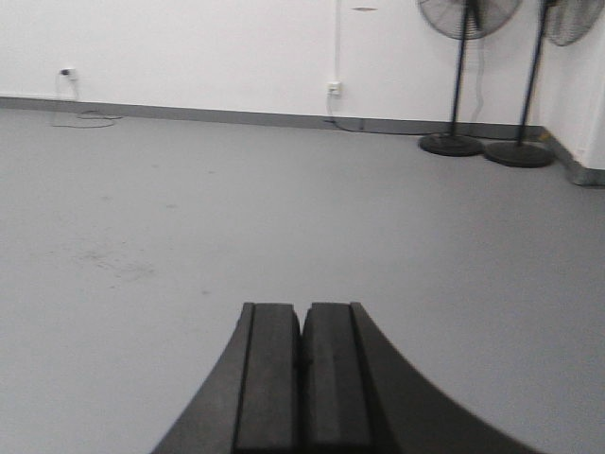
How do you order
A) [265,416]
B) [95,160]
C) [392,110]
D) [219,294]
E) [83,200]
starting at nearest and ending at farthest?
[265,416], [219,294], [83,200], [95,160], [392,110]

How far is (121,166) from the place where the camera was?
265.0 cm

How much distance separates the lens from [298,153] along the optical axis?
2847mm

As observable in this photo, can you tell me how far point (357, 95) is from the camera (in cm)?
313.3

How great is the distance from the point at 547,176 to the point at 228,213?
5.543 ft

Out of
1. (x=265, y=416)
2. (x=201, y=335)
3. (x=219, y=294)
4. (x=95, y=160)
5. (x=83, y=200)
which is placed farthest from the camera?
(x=95, y=160)

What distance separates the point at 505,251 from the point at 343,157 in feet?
3.90

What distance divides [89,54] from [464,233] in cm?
286.5

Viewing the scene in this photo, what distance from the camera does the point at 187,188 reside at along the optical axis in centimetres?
238.2

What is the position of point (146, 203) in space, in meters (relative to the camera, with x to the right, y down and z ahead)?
(-0.739, -0.037, 2.225)

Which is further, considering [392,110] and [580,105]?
[392,110]

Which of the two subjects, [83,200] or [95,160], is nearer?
[83,200]

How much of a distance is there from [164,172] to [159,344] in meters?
1.39

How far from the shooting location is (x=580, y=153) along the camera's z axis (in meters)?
2.40

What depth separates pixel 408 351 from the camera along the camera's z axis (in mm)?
1332

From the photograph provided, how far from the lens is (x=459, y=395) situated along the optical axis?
119.8cm

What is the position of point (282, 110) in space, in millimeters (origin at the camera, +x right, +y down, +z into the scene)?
(-139, -714, 3289)

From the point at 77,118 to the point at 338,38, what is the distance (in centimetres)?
203.3

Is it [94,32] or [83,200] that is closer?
[83,200]

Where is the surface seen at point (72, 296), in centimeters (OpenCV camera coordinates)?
(-76.9, 28.5, 158.0)

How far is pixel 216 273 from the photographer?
169.4cm

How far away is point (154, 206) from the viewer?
86.38 inches

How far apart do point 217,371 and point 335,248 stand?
5.756 feet
